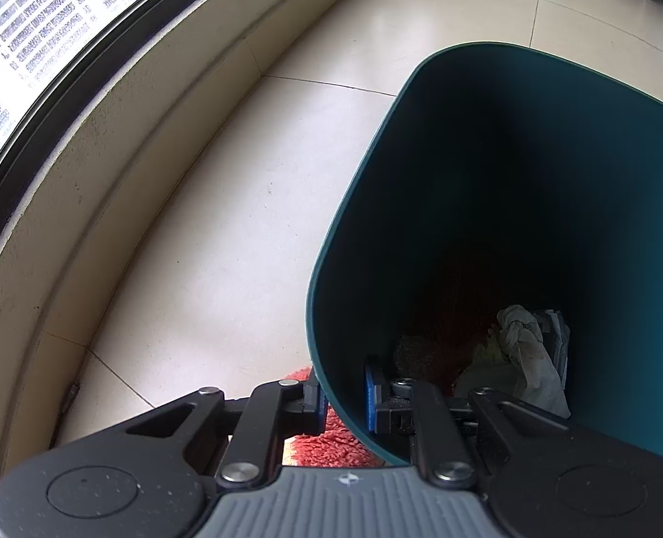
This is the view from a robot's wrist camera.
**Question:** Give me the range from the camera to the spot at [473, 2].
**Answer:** That's 65.3 cm.

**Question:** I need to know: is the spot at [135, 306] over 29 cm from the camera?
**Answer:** Yes.

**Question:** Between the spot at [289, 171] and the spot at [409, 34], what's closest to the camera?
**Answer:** The spot at [289, 171] is closer.

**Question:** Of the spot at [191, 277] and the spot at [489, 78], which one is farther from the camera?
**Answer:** The spot at [191, 277], I'd say.

